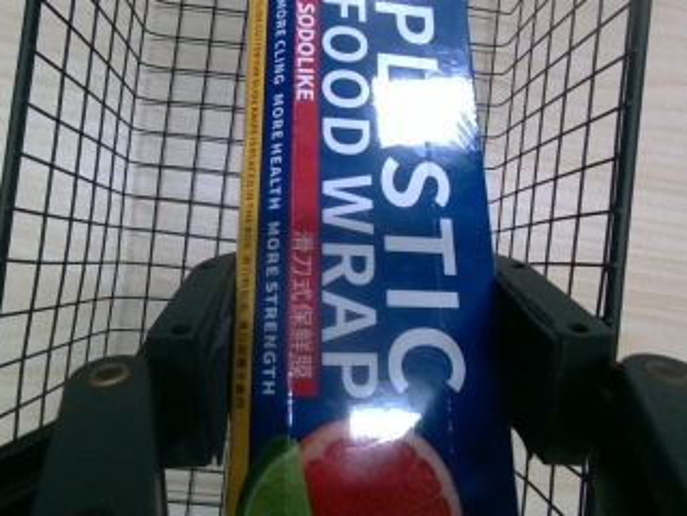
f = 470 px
> Which one is closer up, the wrap box at pixel (x=374, y=267) or the spot at (x=228, y=82)?
A: the wrap box at pixel (x=374, y=267)
B: the spot at (x=228, y=82)
A
> Which one is closer up, the spot at (x=531, y=125) or the spot at (x=630, y=375)?
A: the spot at (x=531, y=125)
B: the spot at (x=630, y=375)
B
> Which one is closer up, the spot at (x=439, y=173) or the spot at (x=9, y=39)?
A: the spot at (x=439, y=173)
B: the spot at (x=9, y=39)
A
> Guess how far the spot at (x=417, y=357) is from the lens.
A: 2 inches
B: 5 inches
C: 1 inch
D: 3 inches
D
> Please report the distance between the lens and the spot at (x=456, y=304).
A: 1 inch
B: 3 inches
B
> If you measured straight from the wrap box at pixel (x=374, y=267) to the spot at (x=9, y=39) with a ruler, what would you get?
A: 7 inches
B: 14 inches
A
